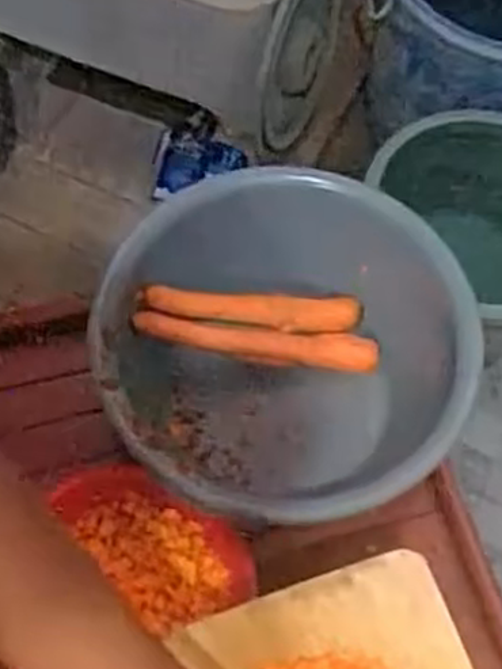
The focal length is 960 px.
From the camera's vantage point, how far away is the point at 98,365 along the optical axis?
73.6 centimetres

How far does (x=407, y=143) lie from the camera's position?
1453 millimetres

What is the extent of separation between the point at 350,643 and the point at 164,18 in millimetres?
1034

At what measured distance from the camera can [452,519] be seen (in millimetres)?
834

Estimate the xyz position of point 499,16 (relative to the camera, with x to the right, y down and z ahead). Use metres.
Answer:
(0.417, -0.532, 1.586)

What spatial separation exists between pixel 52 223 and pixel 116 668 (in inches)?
52.41

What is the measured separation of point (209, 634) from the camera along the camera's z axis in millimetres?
602

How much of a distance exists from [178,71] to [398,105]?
348 millimetres

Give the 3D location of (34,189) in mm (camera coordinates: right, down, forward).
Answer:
(-385, -259, 1704)

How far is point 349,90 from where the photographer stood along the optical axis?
154.3 cm

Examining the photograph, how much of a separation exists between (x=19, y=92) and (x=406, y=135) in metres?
0.684

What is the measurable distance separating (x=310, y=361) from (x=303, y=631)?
1.004 ft

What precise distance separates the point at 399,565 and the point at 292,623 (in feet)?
0.255

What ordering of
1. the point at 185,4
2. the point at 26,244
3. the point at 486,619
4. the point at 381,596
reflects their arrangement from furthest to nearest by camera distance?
the point at 26,244, the point at 185,4, the point at 486,619, the point at 381,596

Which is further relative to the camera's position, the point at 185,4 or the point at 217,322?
the point at 185,4

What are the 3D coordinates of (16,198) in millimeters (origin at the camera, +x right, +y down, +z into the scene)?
(-419, -243, 1713)

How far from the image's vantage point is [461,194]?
1.414 metres

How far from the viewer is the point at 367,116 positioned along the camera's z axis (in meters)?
1.531

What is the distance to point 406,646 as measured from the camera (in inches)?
23.50

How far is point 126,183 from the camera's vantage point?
1663 mm

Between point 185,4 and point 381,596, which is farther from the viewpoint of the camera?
point 185,4

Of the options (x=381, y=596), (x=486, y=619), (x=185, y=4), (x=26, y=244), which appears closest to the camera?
(x=381, y=596)

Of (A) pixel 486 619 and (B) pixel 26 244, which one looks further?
(B) pixel 26 244
